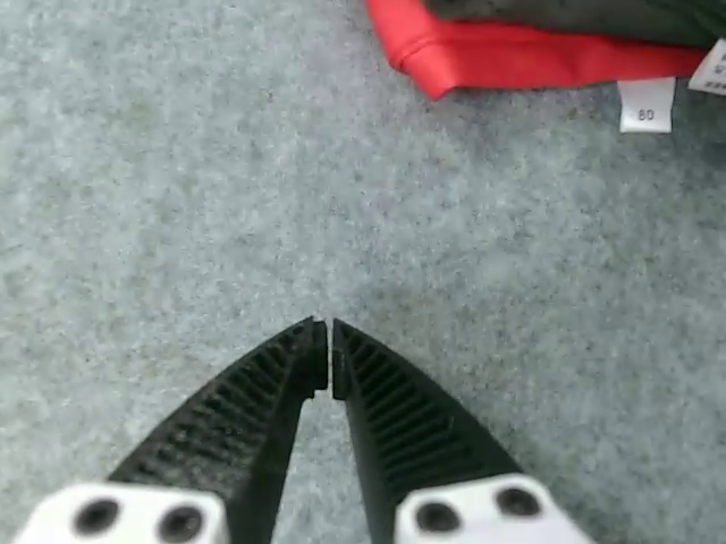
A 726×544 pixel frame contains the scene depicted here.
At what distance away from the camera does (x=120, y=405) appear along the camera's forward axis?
14.2 cm

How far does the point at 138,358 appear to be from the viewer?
143mm

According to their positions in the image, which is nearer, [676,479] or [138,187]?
[676,479]

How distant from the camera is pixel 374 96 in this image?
14.6 cm

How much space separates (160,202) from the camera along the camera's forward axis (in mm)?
148

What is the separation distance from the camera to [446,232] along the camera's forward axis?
0.14 m

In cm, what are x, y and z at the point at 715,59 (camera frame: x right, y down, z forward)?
(8.7, -5.0, 12.5)

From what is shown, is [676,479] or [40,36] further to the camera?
[40,36]

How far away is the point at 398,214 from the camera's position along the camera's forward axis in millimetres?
141

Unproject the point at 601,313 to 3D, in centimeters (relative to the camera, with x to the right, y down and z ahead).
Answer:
(6.3, 1.2, 13.2)

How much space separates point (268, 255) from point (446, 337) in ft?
0.17

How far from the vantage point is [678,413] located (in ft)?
0.42

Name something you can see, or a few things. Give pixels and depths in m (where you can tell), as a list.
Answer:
- dark garment (589,15)
- white care label (647,103): 0.137 m
- red shirt (512,51): 0.128 m

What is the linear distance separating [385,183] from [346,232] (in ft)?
0.06

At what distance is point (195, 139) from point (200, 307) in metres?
0.05

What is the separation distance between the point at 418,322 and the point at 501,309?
22mm

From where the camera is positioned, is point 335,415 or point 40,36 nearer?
point 335,415

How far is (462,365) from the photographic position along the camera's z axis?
0.13 metres
